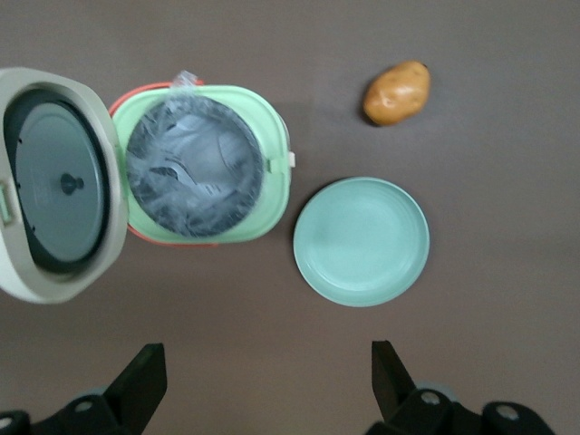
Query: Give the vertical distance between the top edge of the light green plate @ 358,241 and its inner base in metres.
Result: 0.02 meters
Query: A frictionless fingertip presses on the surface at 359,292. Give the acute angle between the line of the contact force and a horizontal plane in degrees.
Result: 66°
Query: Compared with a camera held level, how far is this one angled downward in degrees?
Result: 77°
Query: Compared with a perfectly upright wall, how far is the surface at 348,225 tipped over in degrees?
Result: 87°
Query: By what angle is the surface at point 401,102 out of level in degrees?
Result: 13°
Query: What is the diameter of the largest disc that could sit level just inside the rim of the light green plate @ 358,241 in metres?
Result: 0.19 meters
